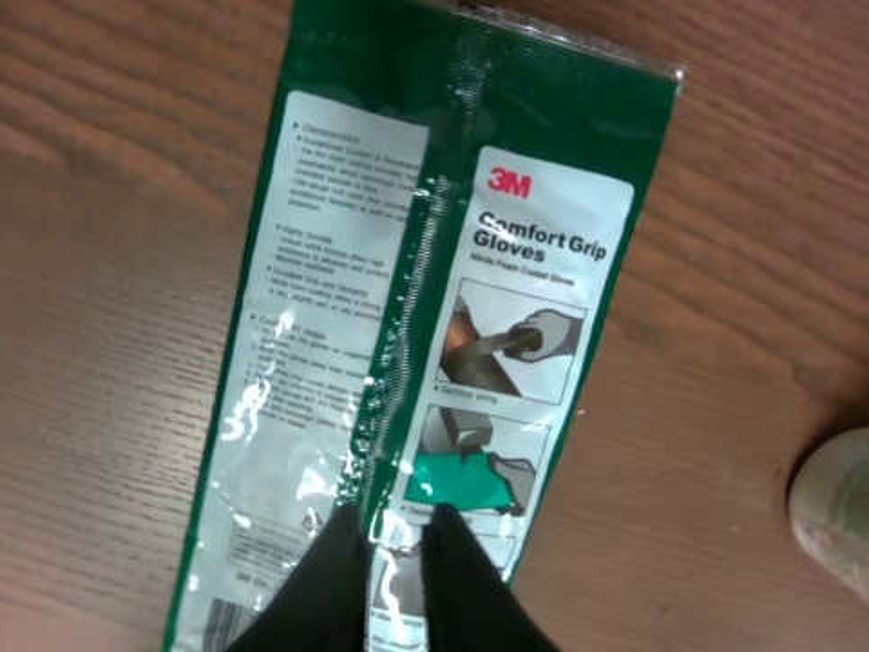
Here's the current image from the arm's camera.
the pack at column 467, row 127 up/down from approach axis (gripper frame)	Up by 4.4 centimeters.
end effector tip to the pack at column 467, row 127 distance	15.5 centimeters.
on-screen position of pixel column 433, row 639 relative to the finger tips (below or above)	Below.
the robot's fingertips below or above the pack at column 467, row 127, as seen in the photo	Below.
